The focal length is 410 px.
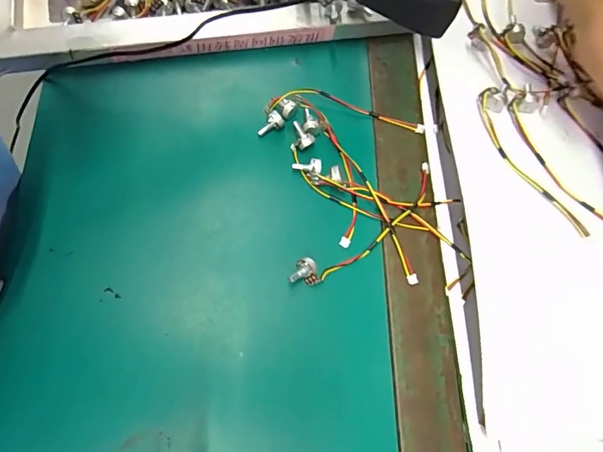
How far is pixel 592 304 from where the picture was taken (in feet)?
1.109

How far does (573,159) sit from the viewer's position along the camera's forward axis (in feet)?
1.218

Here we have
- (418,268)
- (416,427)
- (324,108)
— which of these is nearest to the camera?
(416,427)

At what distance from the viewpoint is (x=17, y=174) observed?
322 mm

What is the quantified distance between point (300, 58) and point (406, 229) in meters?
0.196

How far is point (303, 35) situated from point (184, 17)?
11.4 centimetres

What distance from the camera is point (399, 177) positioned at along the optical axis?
0.369 m

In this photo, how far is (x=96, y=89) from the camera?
0.361 m

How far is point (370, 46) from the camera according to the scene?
1.363ft

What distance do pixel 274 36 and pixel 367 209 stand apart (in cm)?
18.7

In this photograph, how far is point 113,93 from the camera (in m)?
0.364

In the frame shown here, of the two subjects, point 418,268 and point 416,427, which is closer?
point 416,427

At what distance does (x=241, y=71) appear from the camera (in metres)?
0.384

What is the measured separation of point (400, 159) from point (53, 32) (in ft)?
1.087

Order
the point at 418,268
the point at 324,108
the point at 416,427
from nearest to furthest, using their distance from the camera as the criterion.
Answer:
the point at 416,427, the point at 418,268, the point at 324,108

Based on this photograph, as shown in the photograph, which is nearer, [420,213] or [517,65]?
[420,213]

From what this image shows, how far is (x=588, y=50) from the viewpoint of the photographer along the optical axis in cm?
29.6

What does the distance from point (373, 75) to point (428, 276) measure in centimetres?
20.1

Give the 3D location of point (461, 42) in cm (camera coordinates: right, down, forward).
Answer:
(15.3, -17.8, 40.6)

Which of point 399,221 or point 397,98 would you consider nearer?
point 399,221

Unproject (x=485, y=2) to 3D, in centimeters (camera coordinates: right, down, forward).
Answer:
(19.0, -23.2, 43.7)

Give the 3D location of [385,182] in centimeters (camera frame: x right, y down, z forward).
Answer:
(7.3, -3.8, 36.4)
